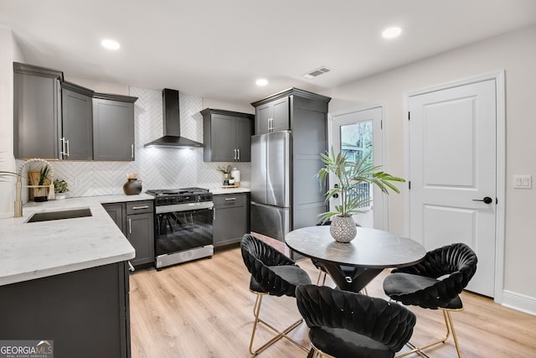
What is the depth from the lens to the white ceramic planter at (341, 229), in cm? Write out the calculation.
Edge pixels: (343, 215), (343, 243)
True size across the view ≈ 20.1 cm
Size in the image = 243 - 215 = 28 px
Focal length ≈ 260 px
Distance = focal length · true size / size in the image = 260 · 20.1 / 28 = 186.6 cm
